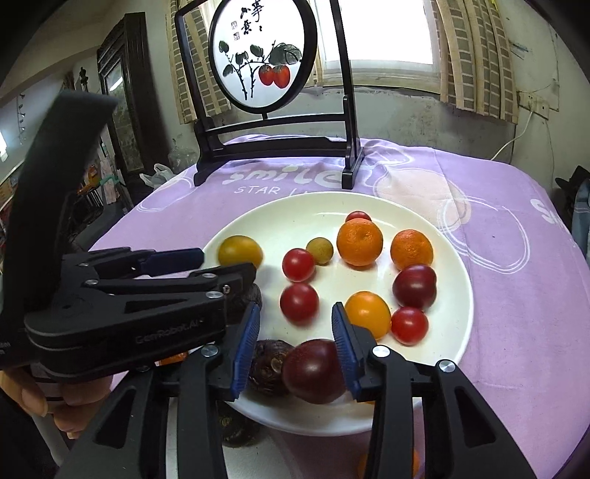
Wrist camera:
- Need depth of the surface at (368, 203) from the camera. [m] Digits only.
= 0.259
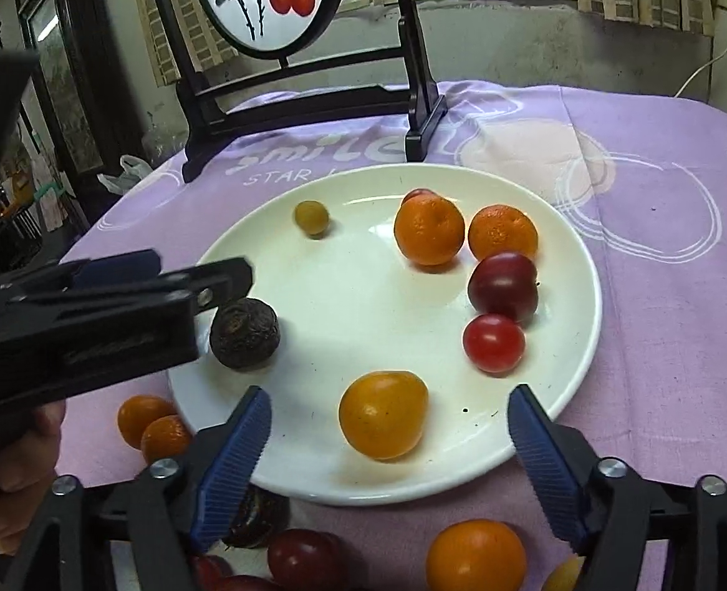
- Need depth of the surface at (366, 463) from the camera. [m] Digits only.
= 0.163
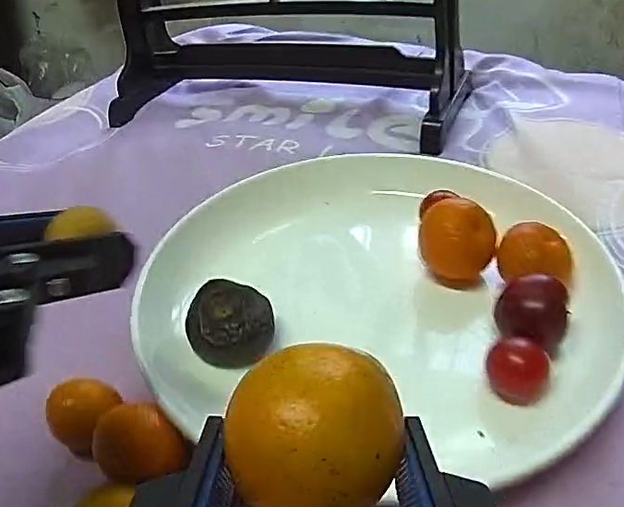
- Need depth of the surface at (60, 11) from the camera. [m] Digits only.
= 1.427
